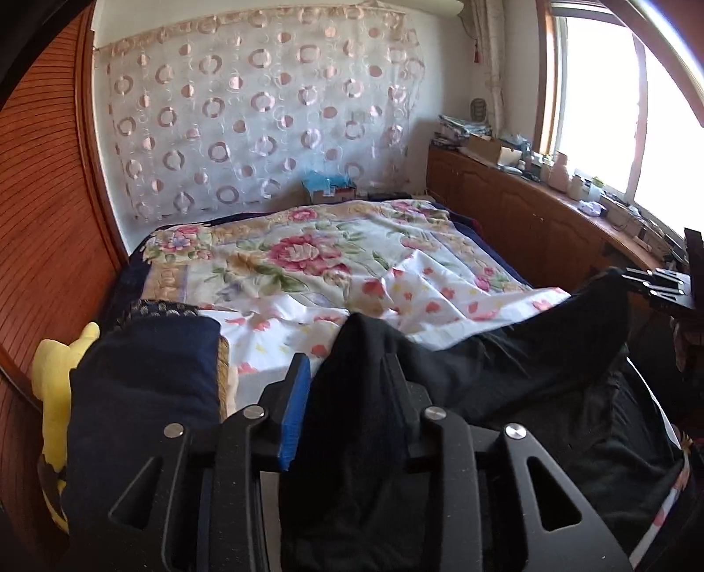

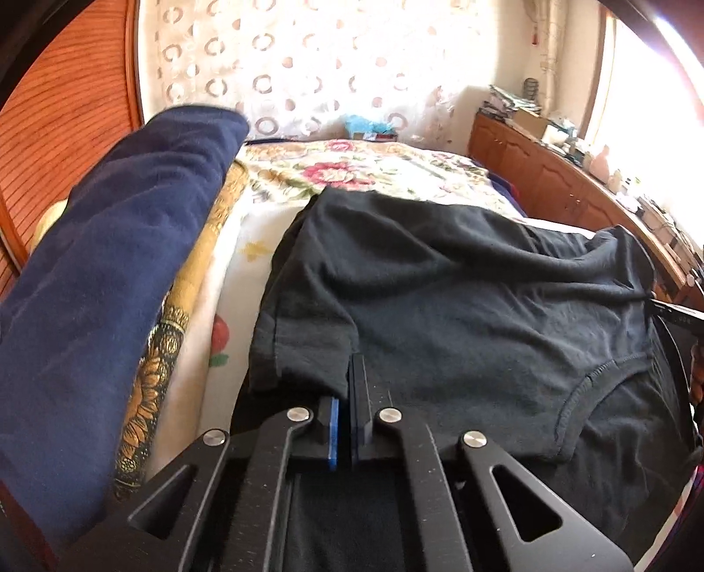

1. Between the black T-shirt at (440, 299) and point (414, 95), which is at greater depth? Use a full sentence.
Ranking the black T-shirt at (440, 299) and point (414, 95) by depth, the farther comes out as point (414, 95).
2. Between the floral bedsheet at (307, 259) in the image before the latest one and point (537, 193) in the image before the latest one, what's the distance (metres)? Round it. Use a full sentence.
The distance separating the floral bedsheet at (307, 259) in the image before the latest one and point (537, 193) in the image before the latest one is roughly 1.2 m.
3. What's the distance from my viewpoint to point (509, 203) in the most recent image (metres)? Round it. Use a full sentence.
Point (509, 203) in the most recent image appears at a camera distance of 0.9 m.
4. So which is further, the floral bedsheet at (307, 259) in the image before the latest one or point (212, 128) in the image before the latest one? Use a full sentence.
As for the floral bedsheet at (307, 259) in the image before the latest one and point (212, 128) in the image before the latest one, the farther away is point (212, 128) in the image before the latest one.
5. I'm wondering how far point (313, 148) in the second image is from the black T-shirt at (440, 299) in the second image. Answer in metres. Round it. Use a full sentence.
The vector from the black T-shirt at (440, 299) in the second image to point (313, 148) in the second image has a length of 1.1 m.
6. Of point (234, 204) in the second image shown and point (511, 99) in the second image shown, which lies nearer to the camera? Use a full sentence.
Point (234, 204) in the second image shown and point (511, 99) in the second image shown differ in depth, and the closer of them is point (234, 204) in the second image shown.
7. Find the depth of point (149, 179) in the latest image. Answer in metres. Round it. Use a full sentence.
Relative to the camera, point (149, 179) in the latest image sits at a depth of 0.1 m.
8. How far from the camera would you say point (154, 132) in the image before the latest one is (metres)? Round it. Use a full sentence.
The distance between the camera and point (154, 132) in the image before the latest one comes out to 1.1 m.
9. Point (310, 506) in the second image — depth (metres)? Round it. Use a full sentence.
The distance between the camera and point (310, 506) in the second image comes out to 0.1 m.
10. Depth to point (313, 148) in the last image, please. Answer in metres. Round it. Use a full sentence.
The estimated depth of point (313, 148) in the last image from the camera is 1.0 m.
